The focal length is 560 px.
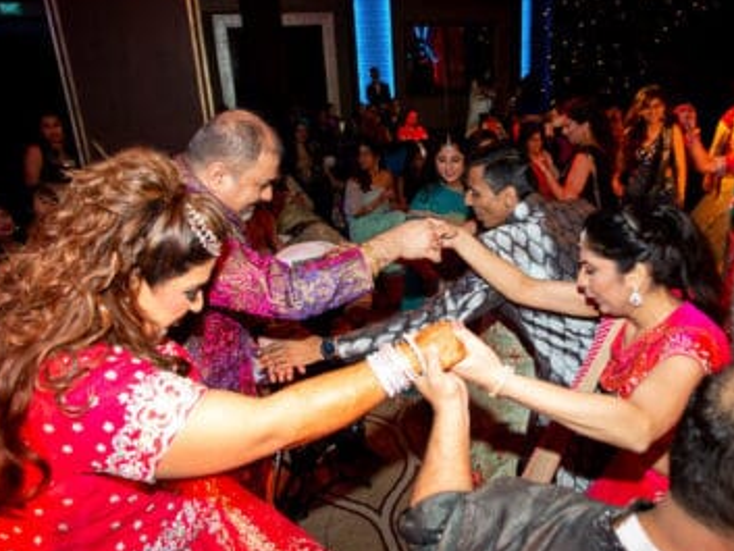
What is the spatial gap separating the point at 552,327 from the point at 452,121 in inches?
454

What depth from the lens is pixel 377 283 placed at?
6.30 meters

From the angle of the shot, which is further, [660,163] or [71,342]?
[660,163]

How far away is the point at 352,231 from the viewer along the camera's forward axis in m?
5.80

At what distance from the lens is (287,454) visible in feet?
12.8

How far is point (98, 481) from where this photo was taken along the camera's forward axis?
1411 millimetres

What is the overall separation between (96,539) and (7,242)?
4.07 m

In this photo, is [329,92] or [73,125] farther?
[329,92]

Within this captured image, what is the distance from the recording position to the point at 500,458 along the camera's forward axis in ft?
10.2

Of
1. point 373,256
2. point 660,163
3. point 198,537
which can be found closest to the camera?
point 198,537

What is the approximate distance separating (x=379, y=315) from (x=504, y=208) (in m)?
3.04

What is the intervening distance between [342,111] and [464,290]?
10.6 meters

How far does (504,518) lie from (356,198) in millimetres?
5118

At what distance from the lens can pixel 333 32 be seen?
12016mm

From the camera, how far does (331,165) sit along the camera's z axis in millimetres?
7982

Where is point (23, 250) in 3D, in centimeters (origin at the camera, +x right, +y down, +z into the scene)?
(-89, -7, 160)

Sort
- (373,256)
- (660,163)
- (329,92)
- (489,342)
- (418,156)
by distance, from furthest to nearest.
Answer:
(329,92) → (418,156) → (660,163) → (489,342) → (373,256)

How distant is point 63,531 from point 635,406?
1498mm

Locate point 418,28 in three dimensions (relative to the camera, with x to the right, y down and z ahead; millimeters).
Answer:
(1242, -5691, 12660)

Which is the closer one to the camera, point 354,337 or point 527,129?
point 354,337

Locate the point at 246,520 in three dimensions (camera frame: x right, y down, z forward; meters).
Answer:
(-0.40, 0.85, 2.03)

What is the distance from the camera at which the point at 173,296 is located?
1553 mm

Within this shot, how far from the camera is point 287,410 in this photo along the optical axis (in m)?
1.31
